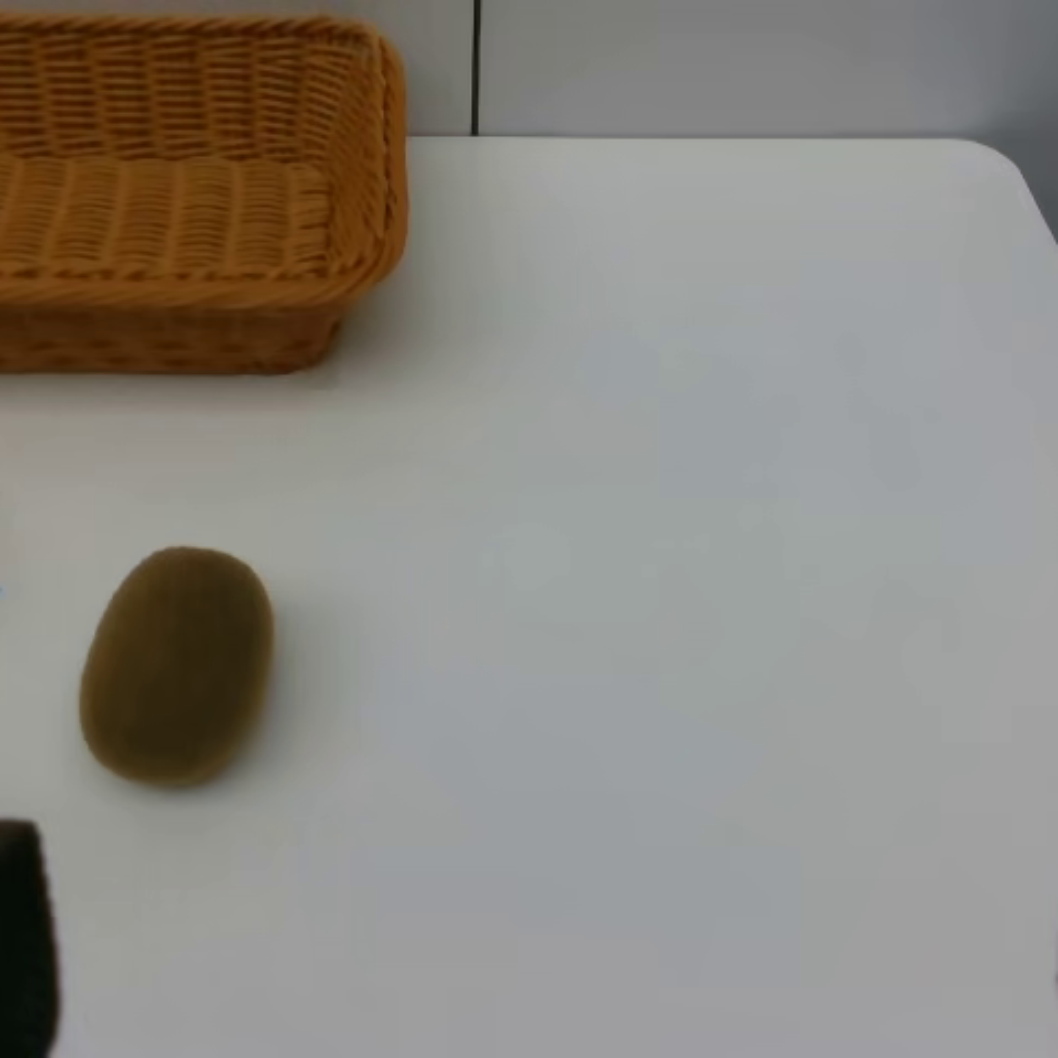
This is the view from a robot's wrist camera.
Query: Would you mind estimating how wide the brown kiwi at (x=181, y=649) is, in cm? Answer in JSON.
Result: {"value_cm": 5.6}
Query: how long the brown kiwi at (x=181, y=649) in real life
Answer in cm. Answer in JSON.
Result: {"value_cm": 7.8}
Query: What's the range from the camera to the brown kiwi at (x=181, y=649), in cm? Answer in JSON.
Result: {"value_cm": 41.7}
